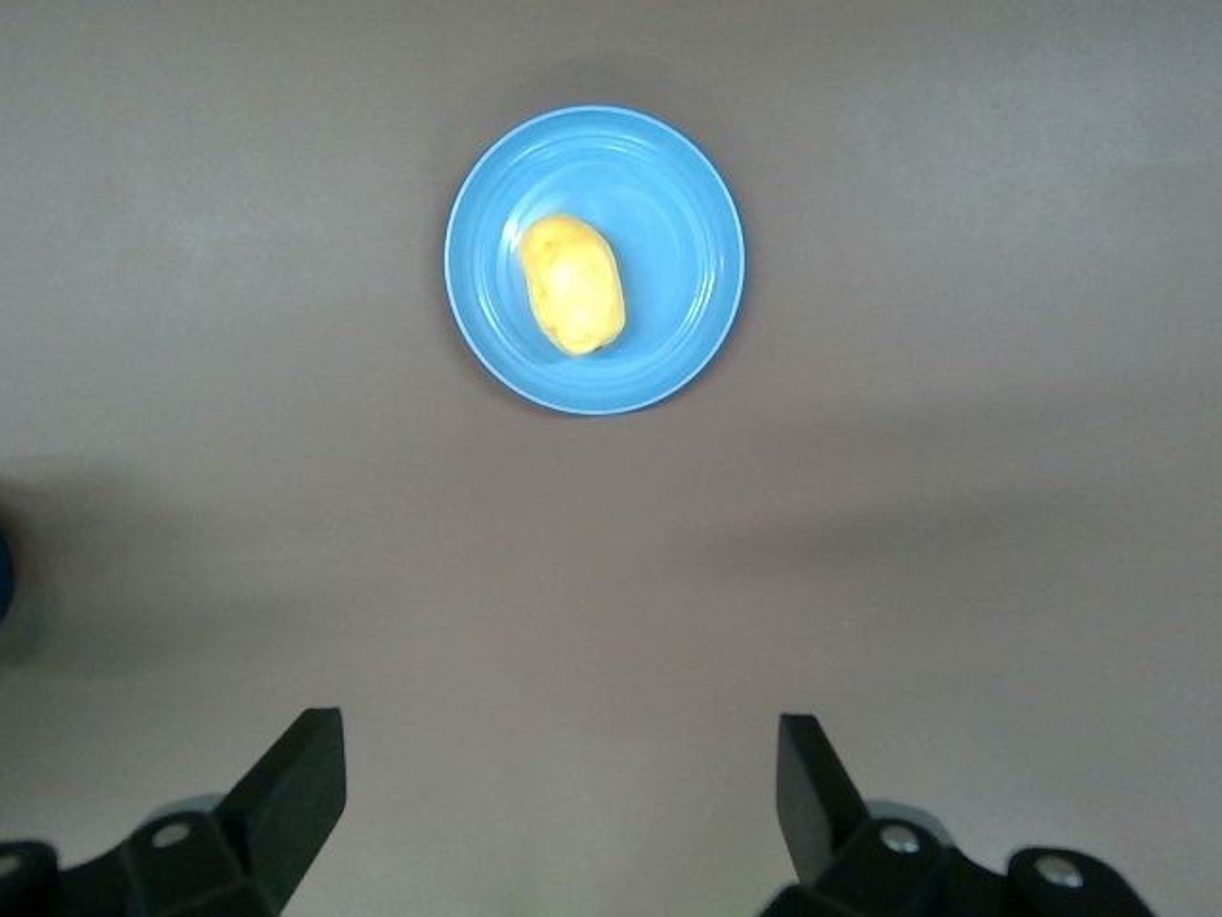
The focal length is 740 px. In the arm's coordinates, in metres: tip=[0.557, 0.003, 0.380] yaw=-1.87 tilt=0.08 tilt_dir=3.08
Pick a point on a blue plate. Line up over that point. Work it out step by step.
Blue plate: pixel (608, 167)
Going straight down, the gripper lands at: (585, 442)
Offset right in the picture ≈ 0.020 m
Offset up in the picture ≈ 0.187 m
Picture right, in the arm's axes = (cos(yaw), sin(yaw)) = (cos(-1.87), sin(-1.87)) = (-0.295, -0.956)
Picture up, in the arm's axes = (-sin(yaw), cos(yaw)) = (0.956, -0.295)
Move = offset right · picture right + offset up · picture up = 0.020 · (-0.295, -0.956) + 0.187 · (0.956, -0.295) = (0.173, -0.074) m
Target = tip + move = (0.557, 0.003) + (0.173, -0.074) = (0.730, -0.071) m
Length of the move = √(0.173² + (-0.074)²) = 0.188 m
Lined up to begin with (within 0.02 m)? 0.188 ≥ 0.02, so no
